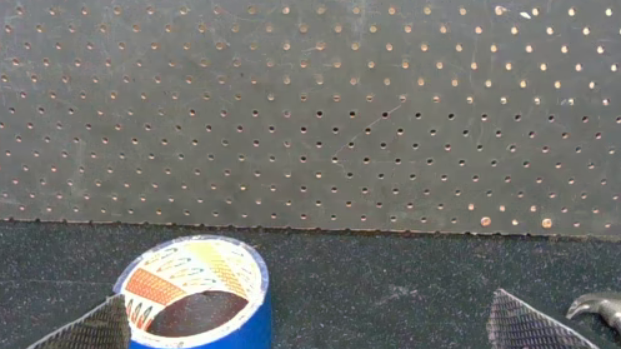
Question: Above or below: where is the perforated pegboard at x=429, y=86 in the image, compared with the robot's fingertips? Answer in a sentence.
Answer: In the image, the perforated pegboard at x=429, y=86 is above the robot's fingertips.

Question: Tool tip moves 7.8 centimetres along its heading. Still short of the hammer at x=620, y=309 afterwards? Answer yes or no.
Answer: yes

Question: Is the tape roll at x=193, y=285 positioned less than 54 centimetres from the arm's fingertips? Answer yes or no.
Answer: yes

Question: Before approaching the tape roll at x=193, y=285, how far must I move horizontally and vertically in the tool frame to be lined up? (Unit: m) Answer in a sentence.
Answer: Move the gripper 0.086 metres to the left and 0.138 metres down.

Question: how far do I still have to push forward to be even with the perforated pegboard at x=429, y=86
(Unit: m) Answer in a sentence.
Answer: The approach-axis offset between the TCP and the perforated pegboard at x=429, y=86 is 0.225 metres.

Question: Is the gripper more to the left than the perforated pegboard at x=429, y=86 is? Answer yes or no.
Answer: yes

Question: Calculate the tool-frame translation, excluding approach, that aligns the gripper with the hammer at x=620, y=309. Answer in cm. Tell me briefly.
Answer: You'd move 19.9 centimetres to the right and 13.0 centimetres down.

